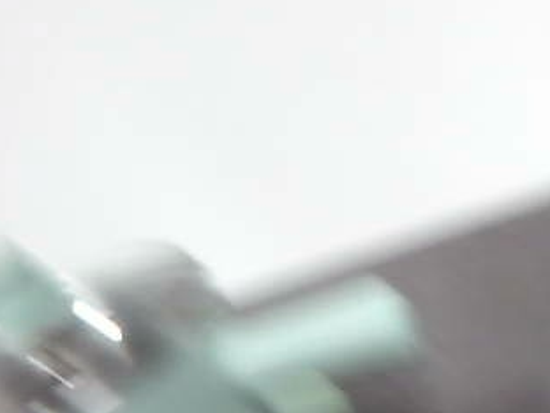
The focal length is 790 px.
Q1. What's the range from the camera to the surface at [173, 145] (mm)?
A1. Estimated at 800 mm.

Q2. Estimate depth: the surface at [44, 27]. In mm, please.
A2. Maybe 770 mm.

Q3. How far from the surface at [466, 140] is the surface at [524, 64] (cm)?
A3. Around 9 cm, point to point.

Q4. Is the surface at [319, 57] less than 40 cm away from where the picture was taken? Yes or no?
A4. No.

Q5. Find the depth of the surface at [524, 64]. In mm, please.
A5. 685 mm, roughly.

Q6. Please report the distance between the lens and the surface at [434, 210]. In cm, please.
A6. Around 76 cm.

